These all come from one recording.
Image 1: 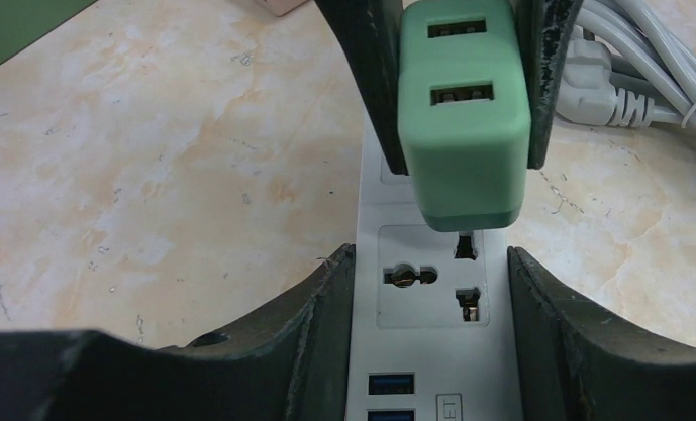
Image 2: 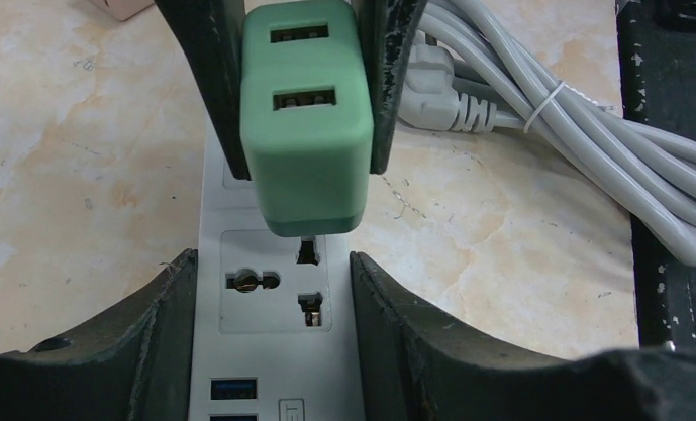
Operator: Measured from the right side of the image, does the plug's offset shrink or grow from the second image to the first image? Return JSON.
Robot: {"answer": "shrink"}
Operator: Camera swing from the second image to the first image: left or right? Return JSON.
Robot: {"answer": "left"}
